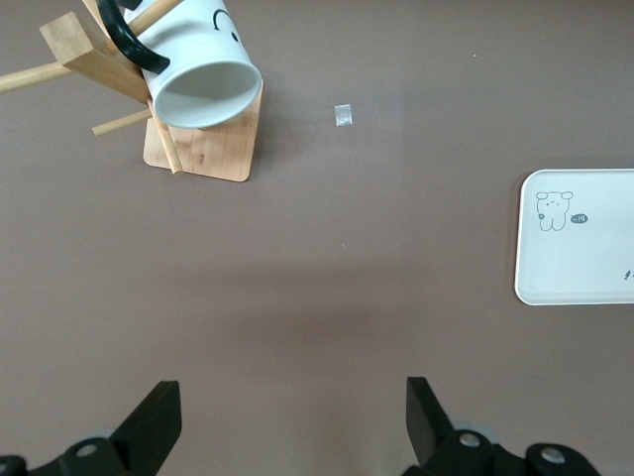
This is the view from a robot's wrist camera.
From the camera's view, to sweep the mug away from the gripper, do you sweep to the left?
Yes
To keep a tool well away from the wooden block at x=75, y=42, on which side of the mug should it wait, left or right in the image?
Right
